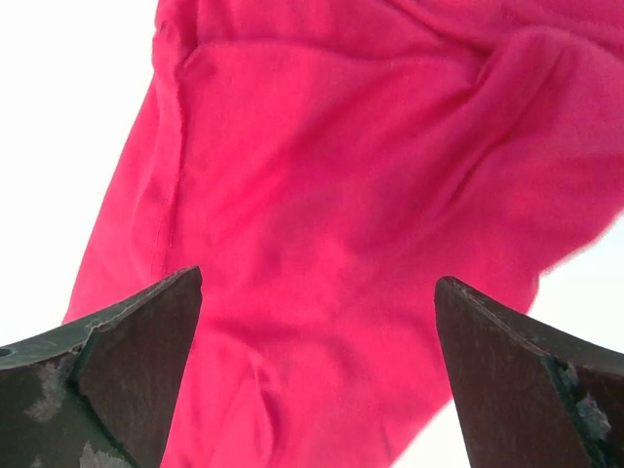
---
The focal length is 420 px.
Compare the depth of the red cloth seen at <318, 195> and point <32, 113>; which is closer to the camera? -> the red cloth seen at <318, 195>
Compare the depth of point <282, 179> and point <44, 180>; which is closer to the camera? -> point <282, 179>
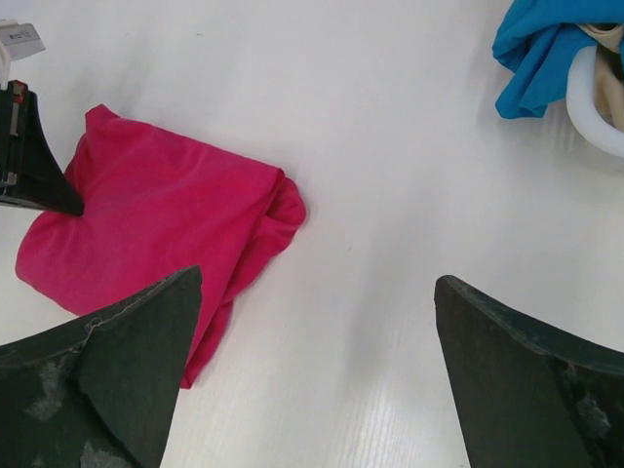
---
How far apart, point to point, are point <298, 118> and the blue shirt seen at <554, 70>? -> roughly 9.1 in
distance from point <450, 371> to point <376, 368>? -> roughly 8.2 in
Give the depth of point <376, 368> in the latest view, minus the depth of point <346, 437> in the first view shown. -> 3.8 in
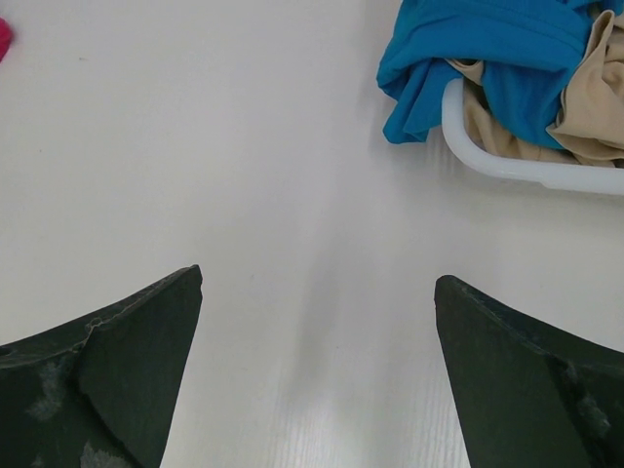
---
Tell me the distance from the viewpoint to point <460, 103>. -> roughly 10.7 in
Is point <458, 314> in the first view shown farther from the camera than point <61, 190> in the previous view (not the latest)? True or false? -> false
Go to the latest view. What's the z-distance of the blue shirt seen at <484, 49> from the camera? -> roughly 10.0 in
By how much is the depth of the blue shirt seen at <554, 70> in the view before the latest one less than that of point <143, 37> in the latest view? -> 8.4 in
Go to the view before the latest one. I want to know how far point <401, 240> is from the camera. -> roughly 13.9 in
